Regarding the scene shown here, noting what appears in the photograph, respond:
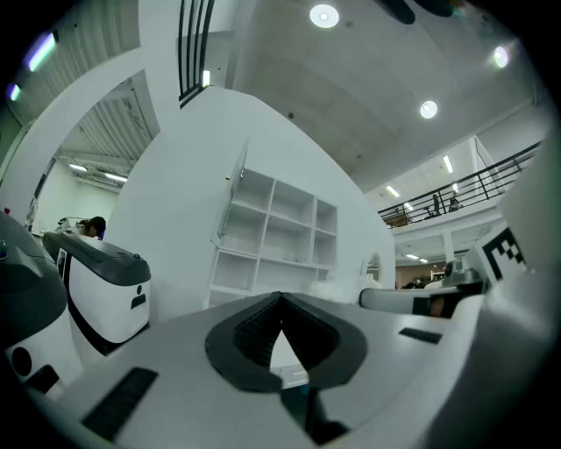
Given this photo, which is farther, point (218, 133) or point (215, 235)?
point (218, 133)

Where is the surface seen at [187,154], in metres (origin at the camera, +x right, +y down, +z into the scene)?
(-0.978, -0.743, 1.124)

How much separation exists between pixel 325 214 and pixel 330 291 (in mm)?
1356

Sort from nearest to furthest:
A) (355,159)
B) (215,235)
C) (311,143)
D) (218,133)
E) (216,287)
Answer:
(215,235) → (216,287) → (218,133) → (311,143) → (355,159)

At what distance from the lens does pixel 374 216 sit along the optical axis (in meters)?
2.048

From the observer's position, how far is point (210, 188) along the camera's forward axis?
1.133 meters

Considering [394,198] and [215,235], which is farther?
[394,198]

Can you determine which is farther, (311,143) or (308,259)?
(311,143)

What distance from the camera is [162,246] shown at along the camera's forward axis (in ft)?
2.869

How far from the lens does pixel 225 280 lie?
984 millimetres

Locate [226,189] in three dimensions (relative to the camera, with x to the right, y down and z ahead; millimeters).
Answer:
(-261, -173, 604)

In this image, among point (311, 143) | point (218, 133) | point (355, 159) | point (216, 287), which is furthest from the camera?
point (355, 159)

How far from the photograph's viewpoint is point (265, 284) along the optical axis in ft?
3.588

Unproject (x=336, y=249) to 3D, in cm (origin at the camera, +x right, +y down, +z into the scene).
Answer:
(52.2, 22.7, 117.5)

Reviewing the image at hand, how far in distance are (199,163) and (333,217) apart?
4.866 ft

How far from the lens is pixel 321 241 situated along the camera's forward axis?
137.5 cm

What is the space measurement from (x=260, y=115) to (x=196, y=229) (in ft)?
6.153

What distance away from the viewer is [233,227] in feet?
3.640

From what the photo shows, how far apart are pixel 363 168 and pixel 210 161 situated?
515.4cm

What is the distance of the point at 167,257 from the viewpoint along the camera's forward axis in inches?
34.34

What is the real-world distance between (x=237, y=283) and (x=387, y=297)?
1.098 meters

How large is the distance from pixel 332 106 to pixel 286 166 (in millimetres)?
3363

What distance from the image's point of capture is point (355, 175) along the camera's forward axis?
4451 millimetres
